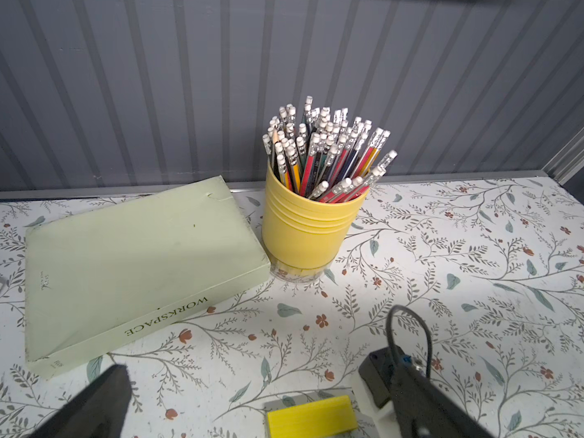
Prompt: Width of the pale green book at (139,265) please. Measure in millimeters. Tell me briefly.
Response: To fit around the pale green book at (139,265), the fingers should spread 179 millimeters.

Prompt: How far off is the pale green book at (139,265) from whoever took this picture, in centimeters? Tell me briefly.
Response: Along the camera's viewing axis, the pale green book at (139,265) is 34.0 centimeters out.

